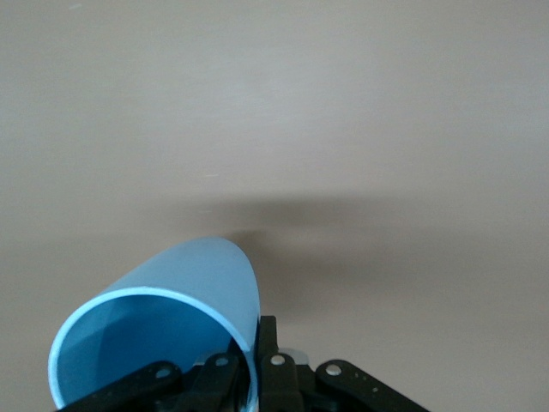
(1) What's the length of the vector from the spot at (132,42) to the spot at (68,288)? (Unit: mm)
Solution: Close to 228 mm.
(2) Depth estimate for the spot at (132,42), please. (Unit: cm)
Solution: Maybe 26.6 cm.
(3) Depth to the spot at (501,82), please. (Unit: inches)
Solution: The spot at (501,82) sits about 10.9 in away.
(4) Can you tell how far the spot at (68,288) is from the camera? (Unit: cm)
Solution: Depth: 30.9 cm.
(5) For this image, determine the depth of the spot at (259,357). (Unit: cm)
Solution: 12.4 cm or so.
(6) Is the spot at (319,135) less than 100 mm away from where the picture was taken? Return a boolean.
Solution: False
